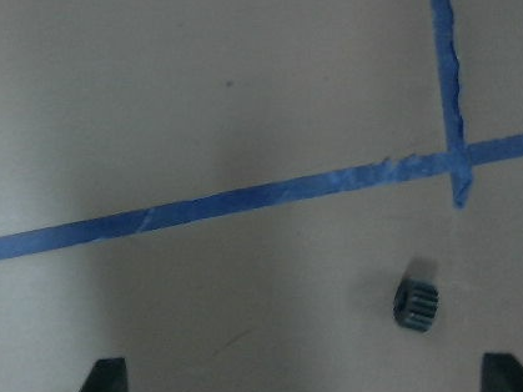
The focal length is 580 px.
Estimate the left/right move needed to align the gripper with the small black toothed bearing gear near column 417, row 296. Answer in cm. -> Close to 5.8 centimetres right.
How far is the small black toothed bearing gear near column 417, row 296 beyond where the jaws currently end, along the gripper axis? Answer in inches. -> 3.7 inches or so.
